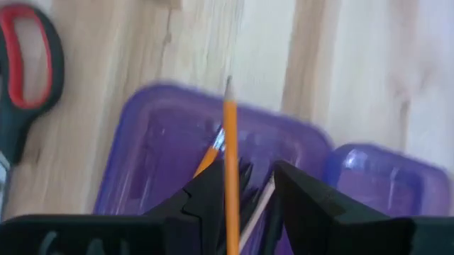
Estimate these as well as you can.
[request] Please report the left/right offset of the scissors from the gripper. Answer in centimeters. Round it. Count left as positive.
[reply] 14
[request] remaining end effector advance to the scissors? Answer in centimeters. Round it.
[reply] 4
